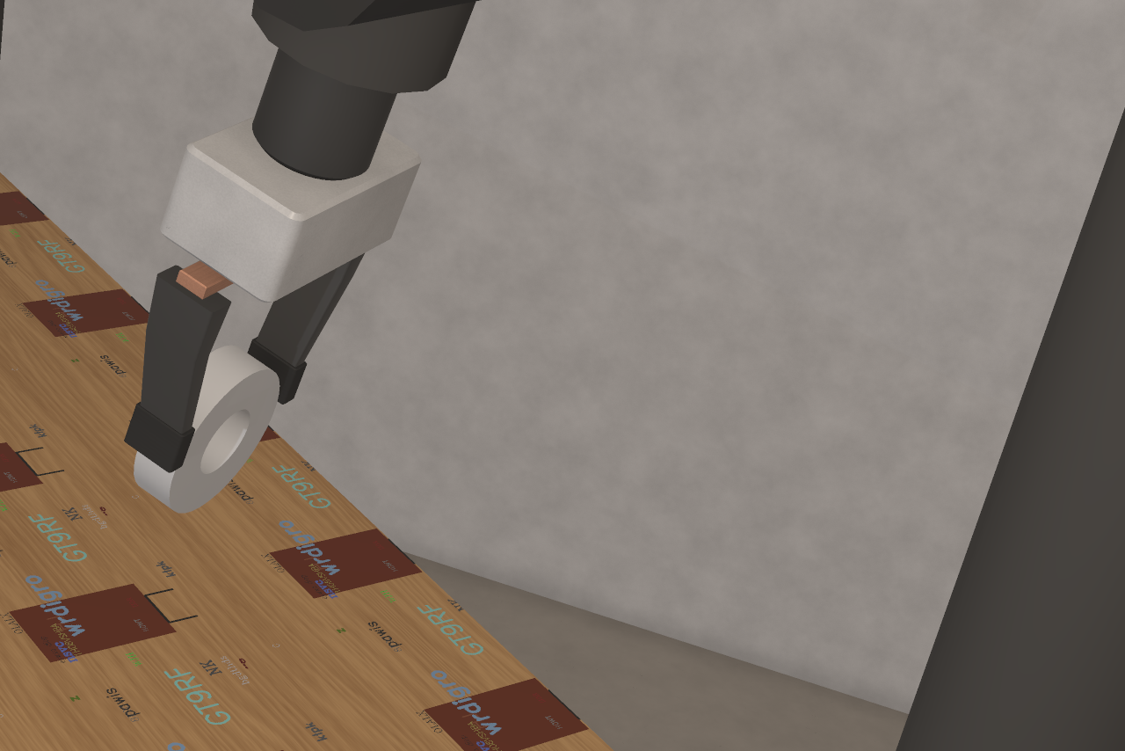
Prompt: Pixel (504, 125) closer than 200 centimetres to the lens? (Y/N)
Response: N.

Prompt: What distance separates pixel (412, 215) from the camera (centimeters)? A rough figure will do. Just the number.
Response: 293

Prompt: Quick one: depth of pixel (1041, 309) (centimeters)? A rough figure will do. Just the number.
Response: 275

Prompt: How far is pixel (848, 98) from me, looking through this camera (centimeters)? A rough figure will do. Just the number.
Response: 271

